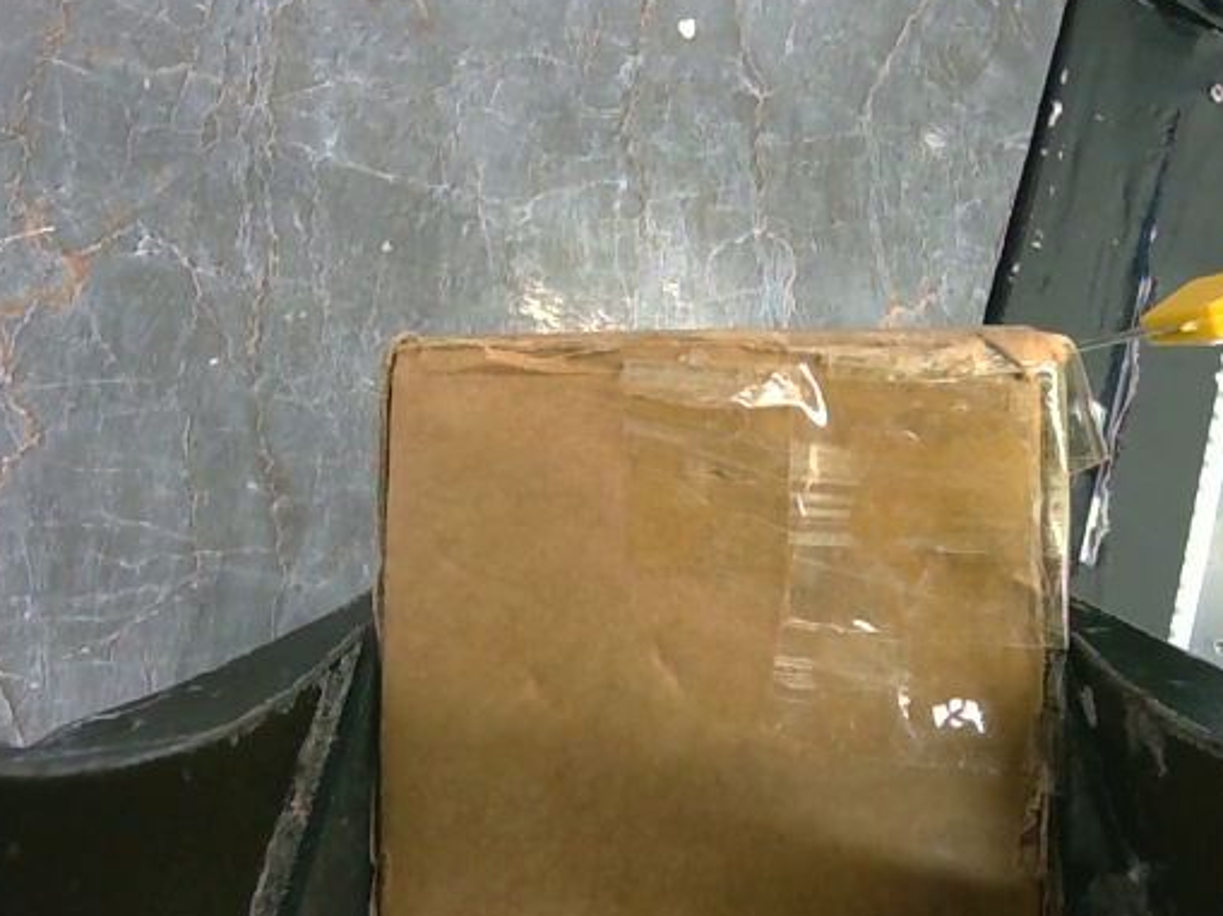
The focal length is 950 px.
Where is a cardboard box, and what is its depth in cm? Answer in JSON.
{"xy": [724, 587], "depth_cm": 9.4}
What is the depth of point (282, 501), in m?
0.288
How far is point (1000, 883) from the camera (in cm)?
9.4
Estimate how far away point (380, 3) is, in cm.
30.9
